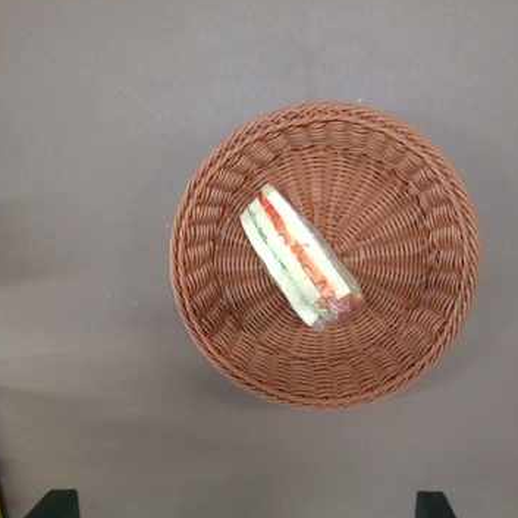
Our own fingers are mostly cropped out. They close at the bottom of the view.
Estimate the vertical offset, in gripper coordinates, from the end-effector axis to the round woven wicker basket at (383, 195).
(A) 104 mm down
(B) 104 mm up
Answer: (B) 104 mm up
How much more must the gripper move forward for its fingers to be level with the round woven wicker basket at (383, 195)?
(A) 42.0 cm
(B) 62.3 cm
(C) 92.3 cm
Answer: (A) 42.0 cm
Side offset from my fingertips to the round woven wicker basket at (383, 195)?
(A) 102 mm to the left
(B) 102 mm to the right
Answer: (B) 102 mm to the right
